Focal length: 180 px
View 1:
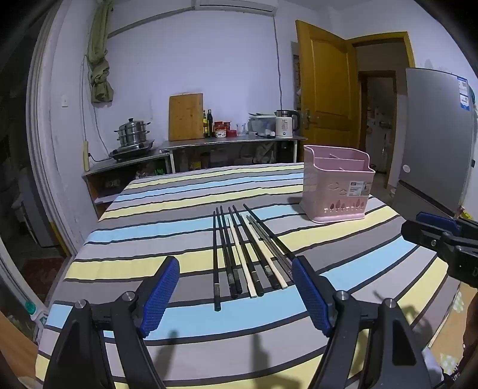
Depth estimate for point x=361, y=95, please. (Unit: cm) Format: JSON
{"result_cm": 228.1}

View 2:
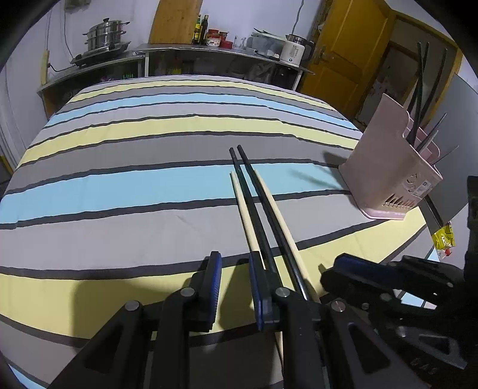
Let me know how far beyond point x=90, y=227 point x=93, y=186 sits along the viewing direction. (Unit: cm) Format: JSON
{"result_cm": 2.0}

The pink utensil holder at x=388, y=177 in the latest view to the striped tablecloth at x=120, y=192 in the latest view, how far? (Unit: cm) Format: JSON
{"result_cm": 28.1}

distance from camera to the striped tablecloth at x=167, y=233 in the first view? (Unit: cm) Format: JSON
{"result_cm": 33.3}

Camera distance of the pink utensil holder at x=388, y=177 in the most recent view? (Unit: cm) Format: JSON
{"result_cm": 15.7}

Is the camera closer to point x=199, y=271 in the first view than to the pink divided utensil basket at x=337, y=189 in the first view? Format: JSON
{"result": true}

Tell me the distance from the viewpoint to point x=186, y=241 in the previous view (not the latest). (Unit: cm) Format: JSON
{"result_cm": 31.1}

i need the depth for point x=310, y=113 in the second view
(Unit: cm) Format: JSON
{"result_cm": 35.9}

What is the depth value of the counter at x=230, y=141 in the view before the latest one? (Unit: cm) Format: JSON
{"result_cm": 129.4}

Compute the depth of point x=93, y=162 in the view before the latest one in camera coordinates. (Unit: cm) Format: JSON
{"result_cm": 115.8}

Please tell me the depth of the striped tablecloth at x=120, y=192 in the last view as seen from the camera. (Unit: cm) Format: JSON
{"result_cm": 13.9}

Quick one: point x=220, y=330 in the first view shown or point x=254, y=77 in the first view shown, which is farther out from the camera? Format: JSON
{"result": "point x=254, y=77 in the first view shown"}

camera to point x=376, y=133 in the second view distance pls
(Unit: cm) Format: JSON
{"result_cm": 16.7}

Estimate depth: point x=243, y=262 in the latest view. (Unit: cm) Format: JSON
{"result_cm": 13.0}

